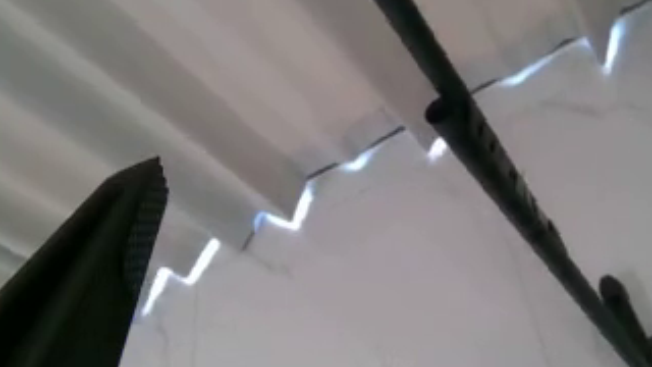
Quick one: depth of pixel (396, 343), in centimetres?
128.9 centimetres
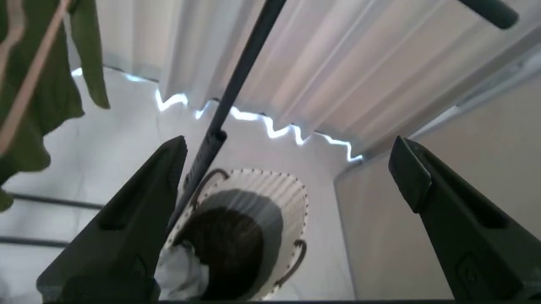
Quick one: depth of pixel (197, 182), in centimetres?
63.9 centimetres
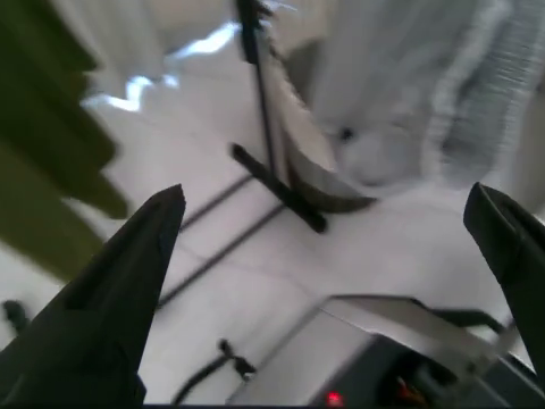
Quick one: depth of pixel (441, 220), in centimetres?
97.8 centimetres
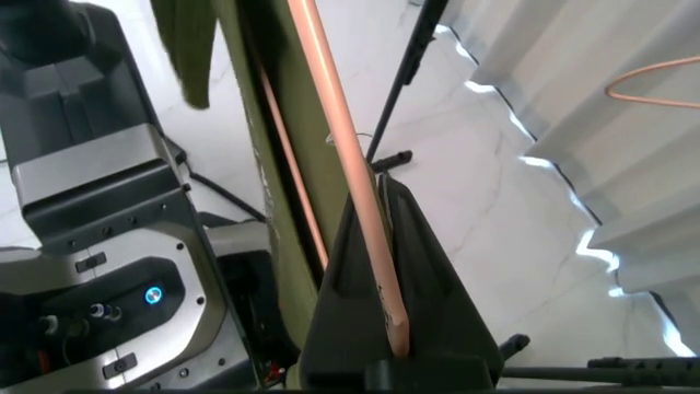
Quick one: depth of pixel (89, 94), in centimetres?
40.8 centimetres
